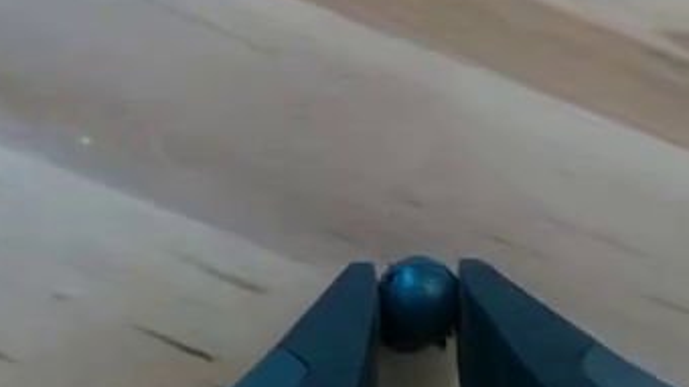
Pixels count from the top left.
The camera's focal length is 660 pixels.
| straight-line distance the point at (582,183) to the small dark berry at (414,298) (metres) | 0.040 |
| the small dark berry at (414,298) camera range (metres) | 0.102 |
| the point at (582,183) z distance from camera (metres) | 0.117 |
